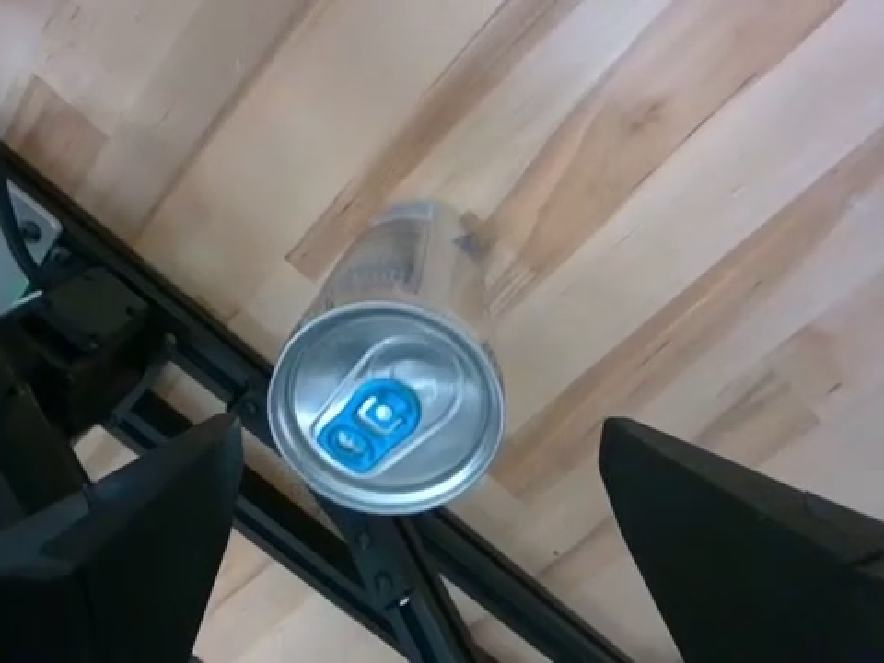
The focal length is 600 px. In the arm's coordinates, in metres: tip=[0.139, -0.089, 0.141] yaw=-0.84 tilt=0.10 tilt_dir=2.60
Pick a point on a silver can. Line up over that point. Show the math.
Silver can: pixel (385, 389)
Spot straight below the gripper: (424, 391)
Gap right in the picture ≈ -0.009 m
Gap up in the picture ≈ 0.001 m
Picture right, in the arm's axes = (cos(yaw), sin(yaw)) = (cos(-0.84), sin(-0.84)) = (0.667, -0.745)
Picture up, in the arm's axes = (-sin(yaw), cos(yaw)) = (0.745, 0.667)
Move = gap right × picture right + gap up × picture up = -0.009 × (0.667, -0.745) + 0.001 × (0.745, 0.667) = (-0.005, 0.007) m
Goal = tip + move = (0.139, -0.089) + (-0.005, 0.007) = (0.134, -0.082) m
Length of the move = √((-0.005)² + 0.007²) = 0.009 m
Lined up already (within 0.02 m)? 0.009 < 0.02, so yes
